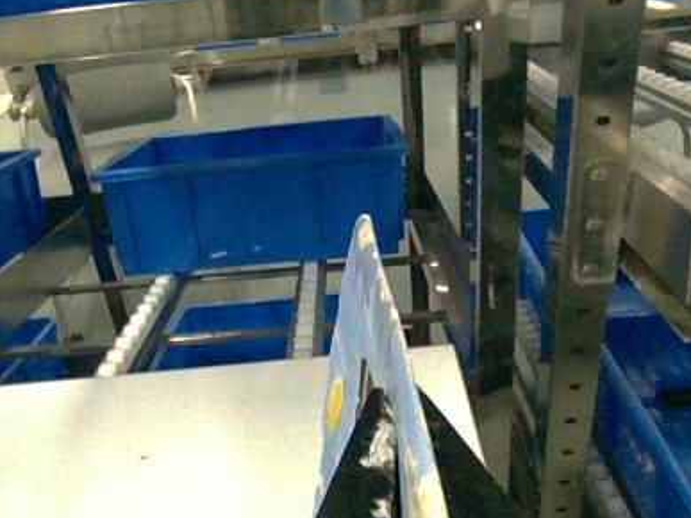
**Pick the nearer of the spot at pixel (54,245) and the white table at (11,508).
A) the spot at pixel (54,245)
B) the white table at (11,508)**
B

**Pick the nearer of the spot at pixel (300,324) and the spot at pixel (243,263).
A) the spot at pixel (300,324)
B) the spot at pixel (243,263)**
A

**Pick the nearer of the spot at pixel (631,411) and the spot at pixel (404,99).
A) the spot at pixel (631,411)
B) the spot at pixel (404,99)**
A

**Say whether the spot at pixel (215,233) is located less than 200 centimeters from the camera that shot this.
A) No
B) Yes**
B

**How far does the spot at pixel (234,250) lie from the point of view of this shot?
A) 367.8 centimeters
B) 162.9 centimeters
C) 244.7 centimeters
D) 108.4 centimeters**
D

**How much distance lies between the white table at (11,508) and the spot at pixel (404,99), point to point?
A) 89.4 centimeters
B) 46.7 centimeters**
A

